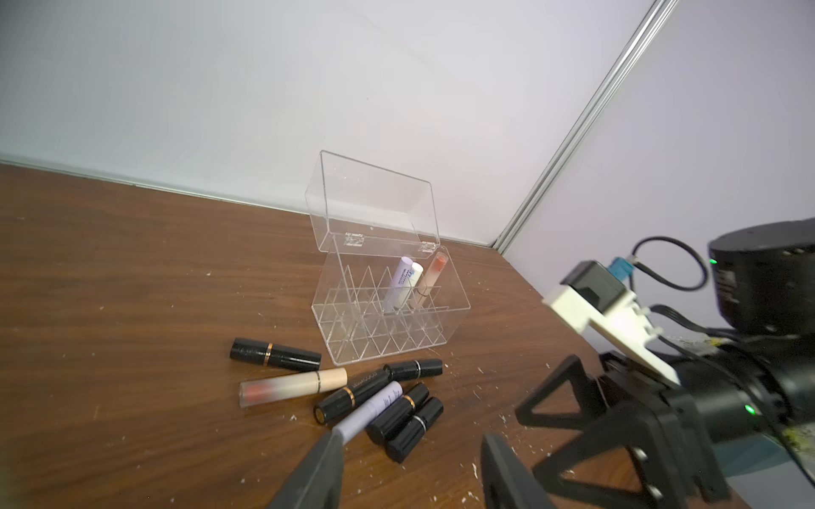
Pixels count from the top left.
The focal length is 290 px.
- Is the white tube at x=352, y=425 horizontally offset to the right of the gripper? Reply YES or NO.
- NO
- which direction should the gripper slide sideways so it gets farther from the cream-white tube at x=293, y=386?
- Right
